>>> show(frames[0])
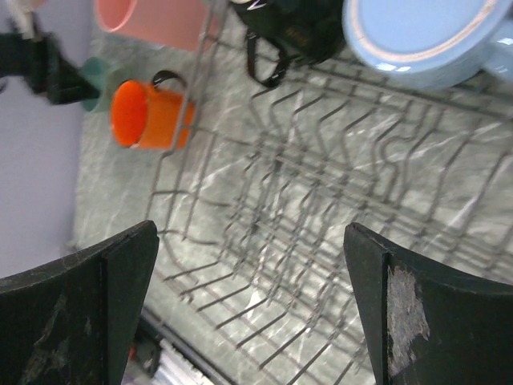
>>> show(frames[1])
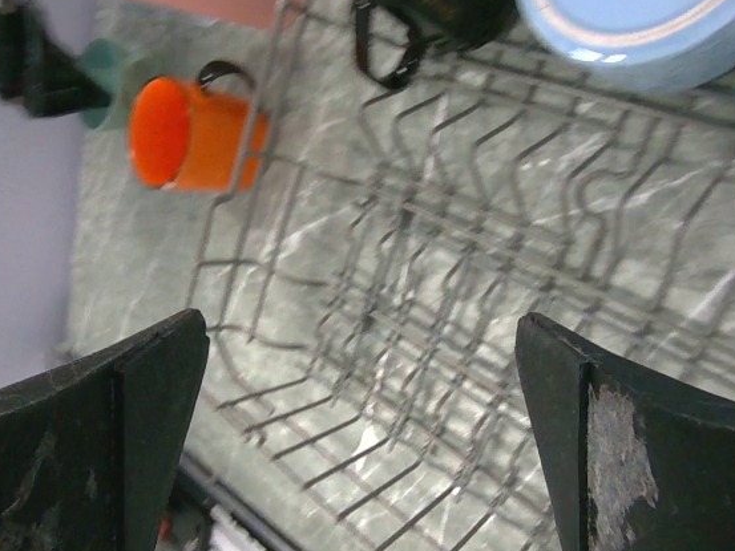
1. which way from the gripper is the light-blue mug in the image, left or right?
right
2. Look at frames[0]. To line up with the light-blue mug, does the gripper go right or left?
right
